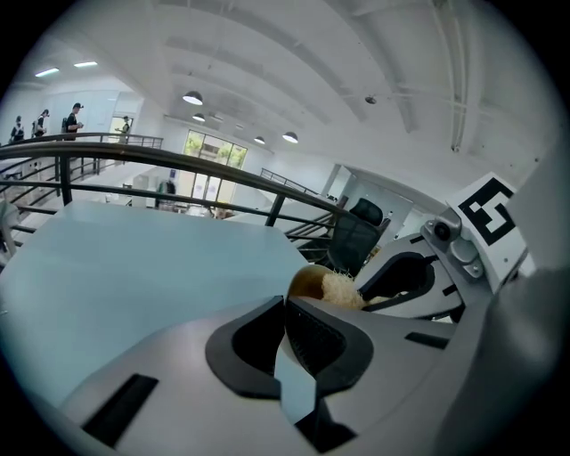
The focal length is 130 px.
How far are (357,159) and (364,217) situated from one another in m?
3.335

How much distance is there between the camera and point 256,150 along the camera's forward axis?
6.568m

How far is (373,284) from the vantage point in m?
0.115

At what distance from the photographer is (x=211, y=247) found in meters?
0.484

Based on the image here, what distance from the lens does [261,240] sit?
68.5cm

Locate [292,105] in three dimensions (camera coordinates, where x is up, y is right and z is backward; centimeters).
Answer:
(413.3, 30.8, -355.6)

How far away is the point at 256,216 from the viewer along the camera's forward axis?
8.849 ft

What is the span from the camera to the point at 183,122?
15.085 feet

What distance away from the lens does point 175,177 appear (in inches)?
234.69

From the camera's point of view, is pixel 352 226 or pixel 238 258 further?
pixel 352 226

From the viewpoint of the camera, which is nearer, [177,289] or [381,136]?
[177,289]

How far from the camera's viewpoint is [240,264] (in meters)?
0.475

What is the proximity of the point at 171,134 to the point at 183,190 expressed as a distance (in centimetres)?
297.8

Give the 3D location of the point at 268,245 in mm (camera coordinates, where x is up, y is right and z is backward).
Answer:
(-81, -74, -669)

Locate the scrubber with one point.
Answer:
(341, 289)

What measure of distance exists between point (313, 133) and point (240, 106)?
3.108 m

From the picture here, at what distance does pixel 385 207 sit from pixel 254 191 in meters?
6.239

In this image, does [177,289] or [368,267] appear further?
[177,289]
